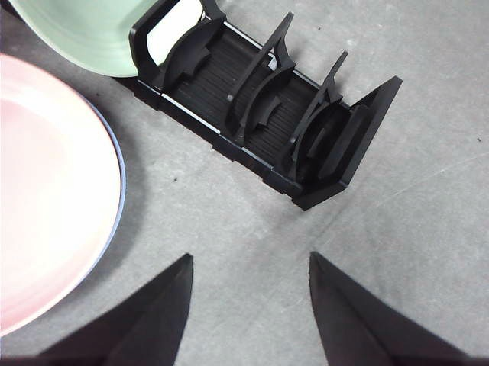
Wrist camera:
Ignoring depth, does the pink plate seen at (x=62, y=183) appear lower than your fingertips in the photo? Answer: Nope.
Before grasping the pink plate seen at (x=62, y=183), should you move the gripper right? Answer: Nope.
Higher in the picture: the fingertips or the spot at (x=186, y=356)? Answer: The fingertips.
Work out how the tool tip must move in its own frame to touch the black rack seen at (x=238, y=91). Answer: 0.9 centimetres left, 4.2 centimetres up, 15.9 centimetres forward.
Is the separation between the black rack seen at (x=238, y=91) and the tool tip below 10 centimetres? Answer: Nope.
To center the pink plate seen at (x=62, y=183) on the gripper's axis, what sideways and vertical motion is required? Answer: 15.0 centimetres left, 2.8 centimetres down.
